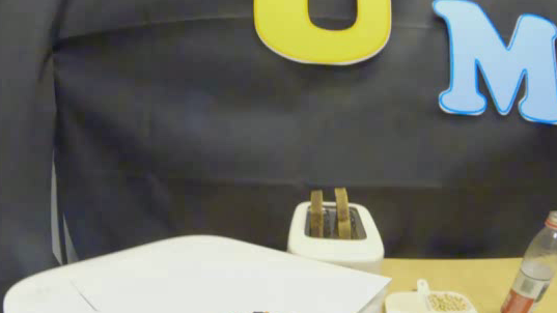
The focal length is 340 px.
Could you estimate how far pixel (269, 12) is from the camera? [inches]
Estimated at 26.1 inches.
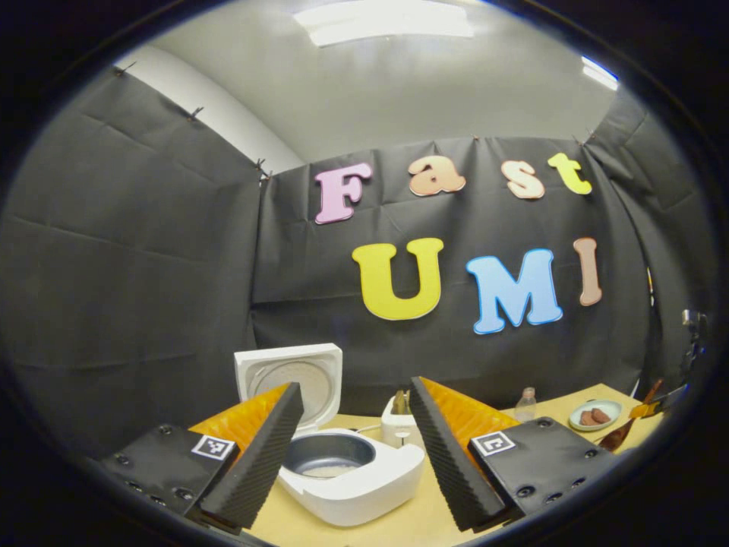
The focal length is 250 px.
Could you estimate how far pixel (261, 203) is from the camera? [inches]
Estimated at 49.7 inches.
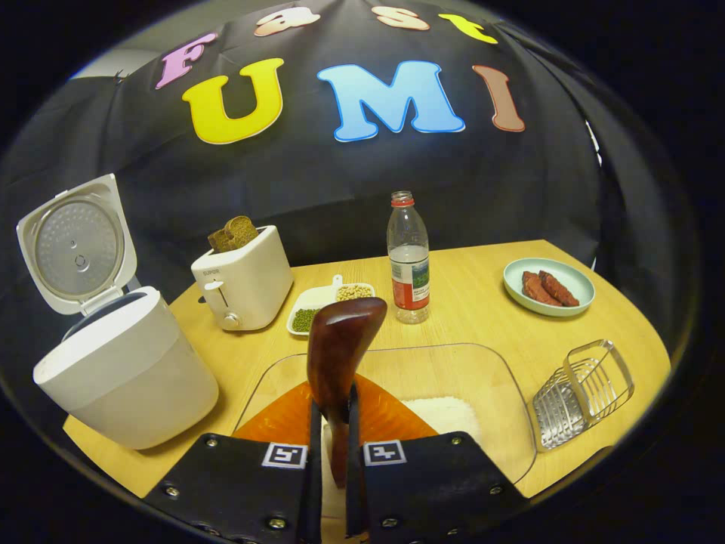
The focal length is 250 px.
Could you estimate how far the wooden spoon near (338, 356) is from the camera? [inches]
Estimated at 3.4 inches.
